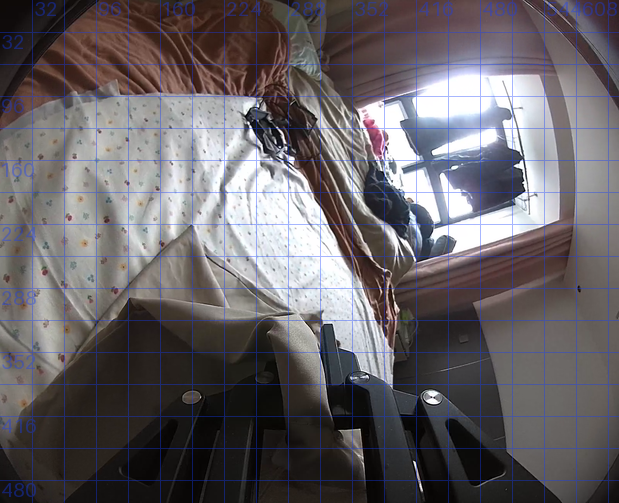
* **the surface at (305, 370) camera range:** 3in.
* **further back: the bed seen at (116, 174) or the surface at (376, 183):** The surface at (376, 183).
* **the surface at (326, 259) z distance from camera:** 27in.
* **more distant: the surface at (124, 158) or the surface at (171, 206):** The surface at (171, 206).
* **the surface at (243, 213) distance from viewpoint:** 16in.
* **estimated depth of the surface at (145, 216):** 8in.
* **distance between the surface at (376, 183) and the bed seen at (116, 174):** 52in.
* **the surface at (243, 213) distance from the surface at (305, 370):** 15in.
